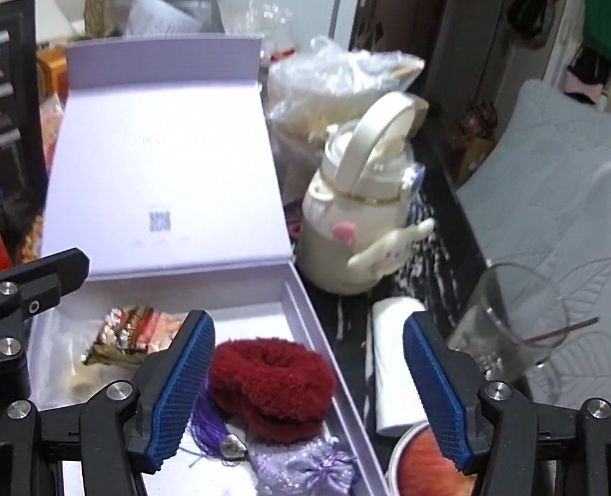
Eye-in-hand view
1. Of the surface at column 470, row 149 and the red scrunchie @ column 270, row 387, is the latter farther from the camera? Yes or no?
No
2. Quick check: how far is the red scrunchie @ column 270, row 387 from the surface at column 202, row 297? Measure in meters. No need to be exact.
0.14 m
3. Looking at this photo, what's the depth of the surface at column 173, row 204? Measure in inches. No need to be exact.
12 in
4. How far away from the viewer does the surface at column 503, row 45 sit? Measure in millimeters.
2177 mm
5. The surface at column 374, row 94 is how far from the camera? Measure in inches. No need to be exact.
15 in
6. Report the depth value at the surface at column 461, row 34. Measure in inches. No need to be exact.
108 in
